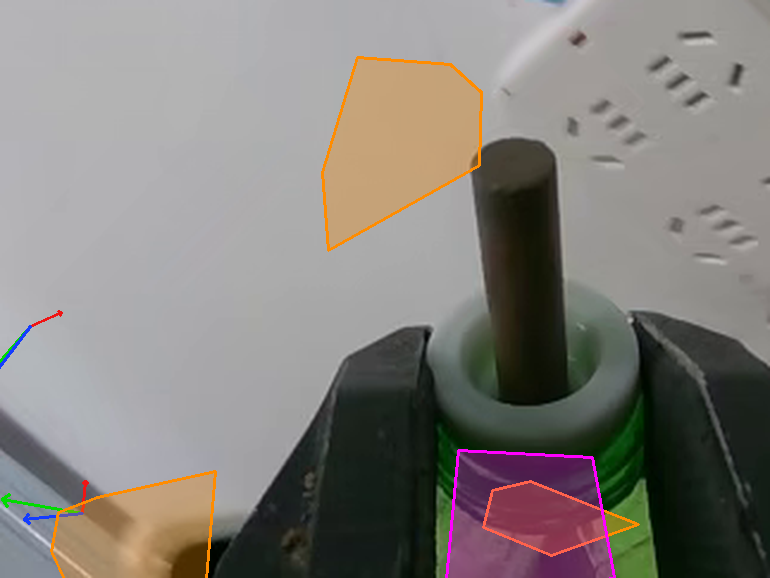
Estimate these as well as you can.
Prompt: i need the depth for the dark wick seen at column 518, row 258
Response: 83 mm

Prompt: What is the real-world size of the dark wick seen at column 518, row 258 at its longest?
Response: 25 mm

